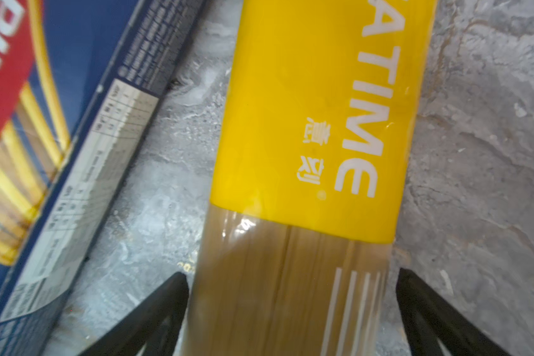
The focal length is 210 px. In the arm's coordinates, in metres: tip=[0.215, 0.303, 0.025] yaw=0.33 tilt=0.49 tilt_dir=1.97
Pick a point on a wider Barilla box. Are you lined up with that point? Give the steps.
Wider Barilla box: at (93, 33)
Going straight down, the gripper lands at: (293, 284)
Offset right in the image ≈ -0.069 m
Offset up in the image ≈ 0.090 m
Image right, in the arm's axes = (cos(yaw), sin(yaw)) = (cos(0.33), sin(0.33)) = (0.946, 0.324)
Image up, in the arm's axes = (-sin(yaw), cos(yaw)) = (-0.324, 0.946)
Move = offset right * image right + offset up * image up = -0.069 * (0.946, 0.324) + 0.090 * (-0.324, 0.946) = (-0.094, 0.063) m
Goal = tip + move = (0.215, 0.303) + (-0.094, 0.063) = (0.121, 0.366) m
Distance to move = sqrt((-0.094)^2 + 0.063^2) = 0.113 m
Lined up (within 0.02 m)? 0.113 >= 0.02, so no
